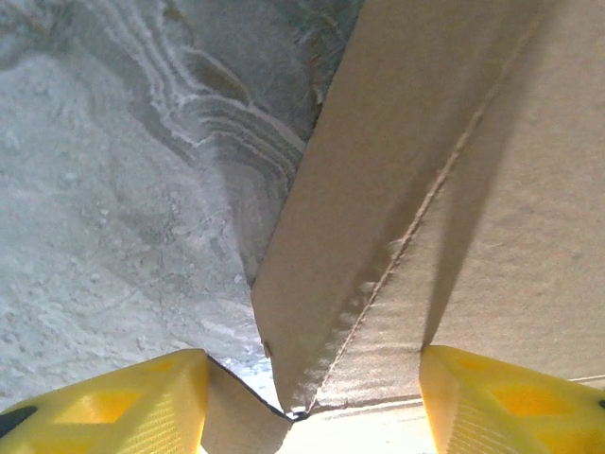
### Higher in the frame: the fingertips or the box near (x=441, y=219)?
the box near (x=441, y=219)

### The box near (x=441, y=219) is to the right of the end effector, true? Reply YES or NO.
YES

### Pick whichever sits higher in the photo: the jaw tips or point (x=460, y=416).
the jaw tips

